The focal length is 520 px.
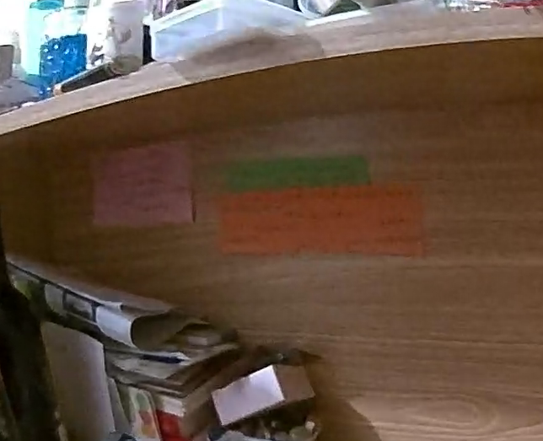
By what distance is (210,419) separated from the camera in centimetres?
46.6

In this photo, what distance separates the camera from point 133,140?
54.8 centimetres

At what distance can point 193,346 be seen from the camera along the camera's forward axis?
47.3 cm

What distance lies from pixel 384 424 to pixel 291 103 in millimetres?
309

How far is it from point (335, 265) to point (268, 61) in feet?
0.865

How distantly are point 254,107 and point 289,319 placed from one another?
21.8cm

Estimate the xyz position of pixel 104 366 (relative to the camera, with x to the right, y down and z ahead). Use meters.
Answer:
(-0.154, 0.125, 0.439)

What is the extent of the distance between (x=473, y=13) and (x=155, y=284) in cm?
45.8

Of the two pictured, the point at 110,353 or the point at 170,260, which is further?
the point at 170,260

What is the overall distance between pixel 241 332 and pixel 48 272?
0.208 metres

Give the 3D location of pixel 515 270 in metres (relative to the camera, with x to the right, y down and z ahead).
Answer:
(0.203, 0.038, 0.400)

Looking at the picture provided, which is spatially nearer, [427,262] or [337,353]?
[427,262]

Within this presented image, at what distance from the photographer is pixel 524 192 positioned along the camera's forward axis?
39.1 cm

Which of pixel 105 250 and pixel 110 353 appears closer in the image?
pixel 110 353

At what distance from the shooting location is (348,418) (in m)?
0.481

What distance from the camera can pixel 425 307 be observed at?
439 mm

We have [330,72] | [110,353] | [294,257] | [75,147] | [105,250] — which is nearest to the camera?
[330,72]

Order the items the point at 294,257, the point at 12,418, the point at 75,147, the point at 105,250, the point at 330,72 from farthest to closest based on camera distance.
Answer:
the point at 105,250
the point at 75,147
the point at 294,257
the point at 12,418
the point at 330,72

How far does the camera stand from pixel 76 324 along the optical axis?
0.466 meters

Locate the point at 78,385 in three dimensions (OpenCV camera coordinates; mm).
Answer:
(-191, 151, 460)

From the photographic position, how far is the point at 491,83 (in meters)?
0.305

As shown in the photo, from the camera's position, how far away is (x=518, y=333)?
402 millimetres

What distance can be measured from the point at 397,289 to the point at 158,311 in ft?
0.723
